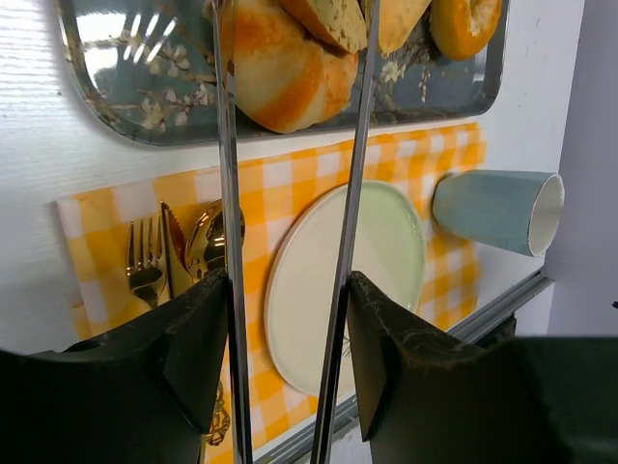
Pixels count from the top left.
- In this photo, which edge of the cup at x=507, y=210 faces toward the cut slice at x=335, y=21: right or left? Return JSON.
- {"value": "left"}
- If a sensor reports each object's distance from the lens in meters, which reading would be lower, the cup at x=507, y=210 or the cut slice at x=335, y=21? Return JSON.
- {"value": "the cut slice"}
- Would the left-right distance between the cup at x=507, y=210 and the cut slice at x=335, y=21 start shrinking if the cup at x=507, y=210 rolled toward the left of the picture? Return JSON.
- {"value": "yes"}
